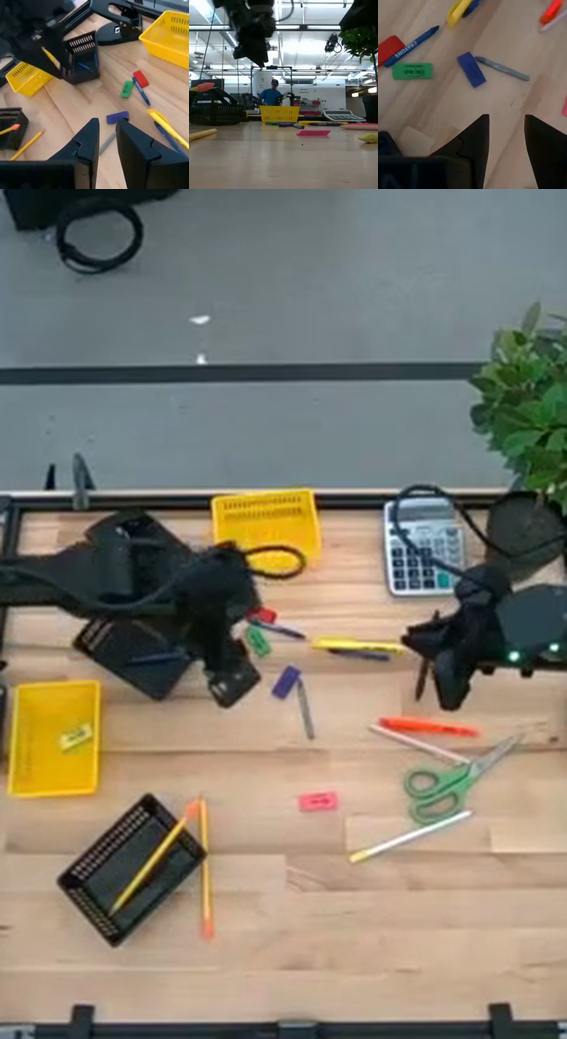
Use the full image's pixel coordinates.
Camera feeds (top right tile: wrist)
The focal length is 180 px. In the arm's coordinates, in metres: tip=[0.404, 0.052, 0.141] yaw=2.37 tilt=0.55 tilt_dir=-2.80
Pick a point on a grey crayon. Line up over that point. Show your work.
Grey crayon: pixel (502, 70)
Spot straight below the gripper: (473, 122)
Error right in the picture ≈ 0.041 m
Error up in the picture ≈ 0.077 m
Picture right, in the arm's axes = (cos(yaw), sin(yaw)) = (cos(2.37), sin(2.37)) = (-0.717, 0.697)
Picture up, in the arm's axes = (-sin(yaw), cos(yaw)) = (-0.697, -0.717)
Move = error right * picture right + error up * picture up = 0.041 * (-0.717, 0.697) + 0.077 * (-0.697, -0.717) = (-0.083, -0.027) m
Goal = tip + move = (0.404, 0.052) + (-0.083, -0.027) = (0.321, 0.025) m
Distance to move = sqrt((-0.083)^2 + (-0.027)^2) = 0.087 m
Lined up already (within 0.02 m)? 0.087 >= 0.02, so no
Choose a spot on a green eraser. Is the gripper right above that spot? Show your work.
Green eraser: pixel (413, 71)
Spot straight below the gripper: (473, 122)
Error right in the picture ≈ -0.081 m
Error up in the picture ≈ 0.066 m
Picture right, in the arm's axes = (cos(yaw), sin(yaw)) = (cos(2.37), sin(2.37)) = (-0.717, 0.697)
Picture up, in the arm's axes = (-sin(yaw), cos(yaw)) = (-0.697, -0.717)
Move = error right * picture right + error up * picture up = -0.081 * (-0.717, 0.697) + 0.066 * (-0.697, -0.717) = (0.012, -0.104) m
Goal = tip + move = (0.404, 0.052) + (0.012, -0.104) = (0.416, -0.052) m
Distance to move = sqrt(0.012^2 + (-0.104)^2) = 0.105 m
Lined up (within 0.02 m)? 0.105 >= 0.02, so no
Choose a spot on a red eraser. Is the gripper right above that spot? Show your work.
Red eraser: pixel (382, 51)
Spot straight below the gripper: (473, 122)
Error right in the picture ≈ -0.118 m
Error up in the picture ≈ 0.089 m
Picture right, in the arm's axes = (cos(yaw), sin(yaw)) = (cos(2.37), sin(2.37)) = (-0.717, 0.697)
Picture up, in the arm's axes = (-sin(yaw), cos(yaw)) = (-0.697, -0.717)
Move = error right * picture right + error up * picture up = -0.118 * (-0.717, 0.697) + 0.089 * (-0.697, -0.717) = (0.023, -0.146) m
Goal = tip + move = (0.404, 0.052) + (0.023, -0.146) = (0.427, -0.094) m
Distance to move = sqrt(0.023^2 + (-0.146)^2) = 0.148 m
Lined up (within 0.02 m)? 0.148 >= 0.02, so no
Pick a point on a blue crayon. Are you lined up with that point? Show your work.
Blue crayon: pixel (412, 46)
Spot straight below the gripper: (473, 122)
Error right in the picture ≈ -0.084 m
Error up in the picture ≈ 0.099 m
Picture right, in the arm's axes = (cos(yaw), sin(yaw)) = (cos(2.37), sin(2.37)) = (-0.717, 0.697)
Picture up, in the arm's axes = (-sin(yaw), cos(yaw)) = (-0.697, -0.717)
Move = error right * picture right + error up * picture up = -0.084 * (-0.717, 0.697) + 0.099 * (-0.697, -0.717) = (-0.009, -0.130) m
Goal = tip + move = (0.404, 0.052) + (-0.009, -0.130) = (0.395, -0.078) m
Distance to move = sqrt((-0.009)^2 + (-0.130)^2) = 0.130 m
Lined up (within 0.02 m)? 0.130 >= 0.02, so no
